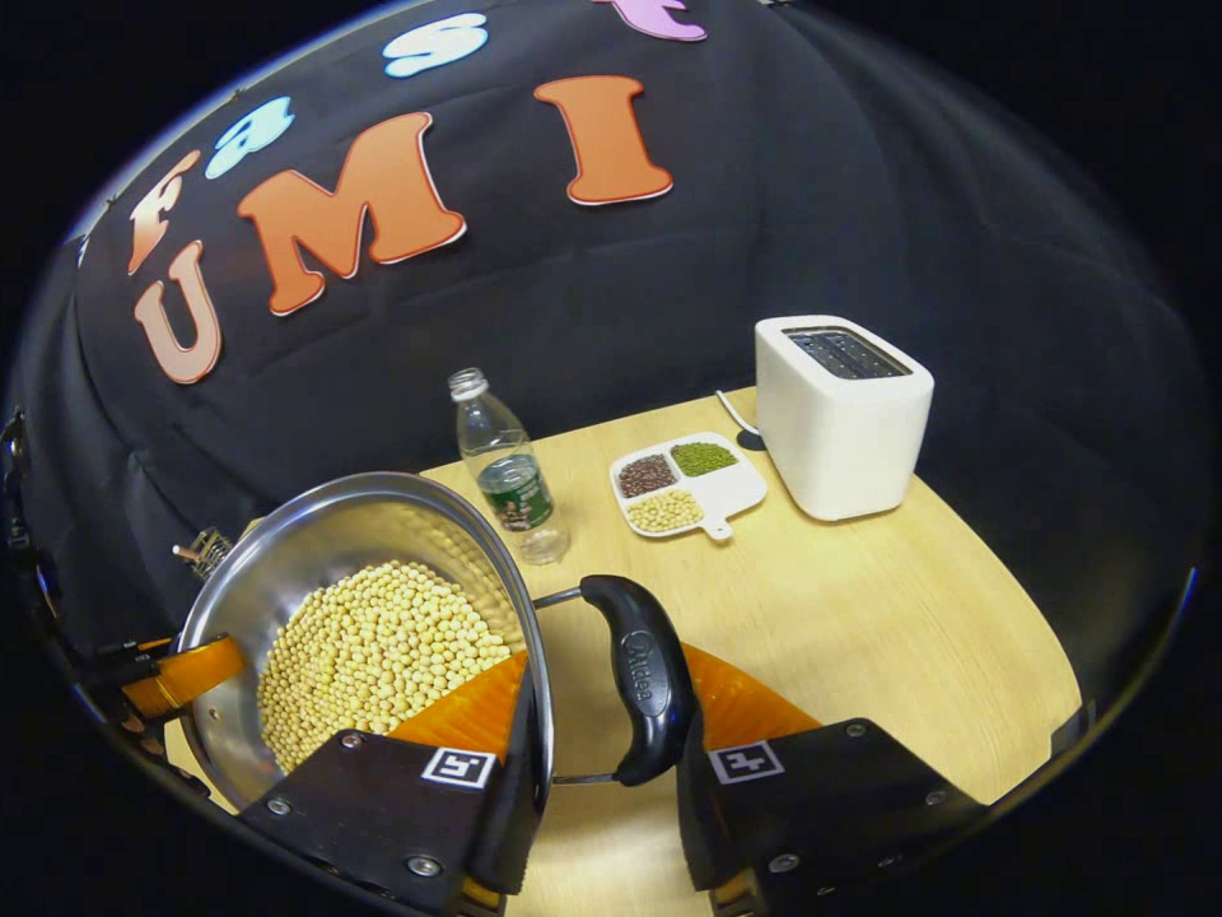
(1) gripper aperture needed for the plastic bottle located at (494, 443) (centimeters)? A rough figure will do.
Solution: roughly 5 cm
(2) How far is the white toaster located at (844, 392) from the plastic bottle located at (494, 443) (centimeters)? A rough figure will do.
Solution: roughly 27 cm
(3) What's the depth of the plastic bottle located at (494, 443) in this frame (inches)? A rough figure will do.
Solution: roughly 12 in
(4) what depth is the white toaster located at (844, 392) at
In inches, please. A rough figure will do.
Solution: roughly 10 in
